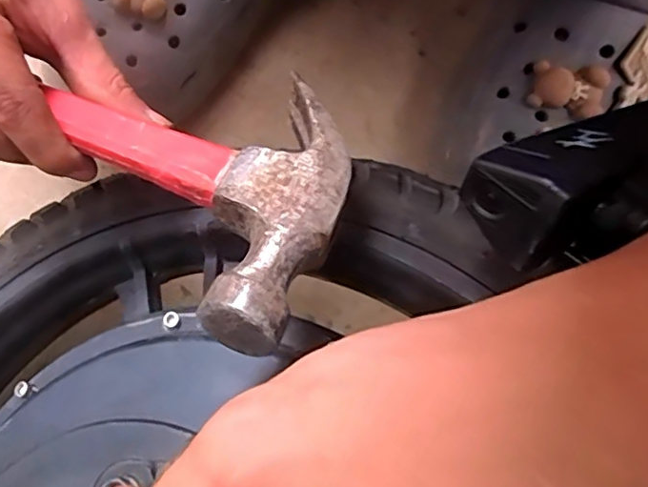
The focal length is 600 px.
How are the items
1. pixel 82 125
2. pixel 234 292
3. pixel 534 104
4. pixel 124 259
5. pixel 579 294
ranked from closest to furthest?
pixel 579 294
pixel 234 292
pixel 82 125
pixel 124 259
pixel 534 104

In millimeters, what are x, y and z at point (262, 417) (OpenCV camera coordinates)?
(-12, 31, 114)

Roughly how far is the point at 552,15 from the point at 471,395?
340 millimetres

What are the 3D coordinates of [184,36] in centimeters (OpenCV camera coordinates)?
(-8.5, -12.7, 35.0)

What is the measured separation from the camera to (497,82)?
39.4cm

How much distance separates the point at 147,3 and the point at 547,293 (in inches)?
11.60

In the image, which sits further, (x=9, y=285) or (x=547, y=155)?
(x=9, y=285)

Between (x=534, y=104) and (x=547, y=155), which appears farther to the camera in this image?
(x=534, y=104)

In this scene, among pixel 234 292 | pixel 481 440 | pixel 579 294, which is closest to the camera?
pixel 481 440

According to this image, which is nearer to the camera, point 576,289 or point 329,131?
point 576,289

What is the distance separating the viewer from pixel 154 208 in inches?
10.36

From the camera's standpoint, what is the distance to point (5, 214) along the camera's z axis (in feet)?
1.138

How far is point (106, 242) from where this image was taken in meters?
0.263

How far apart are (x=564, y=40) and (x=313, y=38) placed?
0.156 m

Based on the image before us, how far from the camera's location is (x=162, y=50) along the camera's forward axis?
1.138 feet

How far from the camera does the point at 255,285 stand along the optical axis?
0.172 m

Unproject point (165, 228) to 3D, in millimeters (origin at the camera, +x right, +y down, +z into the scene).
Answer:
(-71, -7, 262)

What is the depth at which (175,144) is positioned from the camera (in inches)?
8.15

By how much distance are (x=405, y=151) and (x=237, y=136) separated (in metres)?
0.113

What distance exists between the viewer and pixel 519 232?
186 millimetres

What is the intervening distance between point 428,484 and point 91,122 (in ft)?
0.547

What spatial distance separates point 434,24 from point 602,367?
0.383m

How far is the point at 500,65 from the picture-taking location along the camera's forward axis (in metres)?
0.397
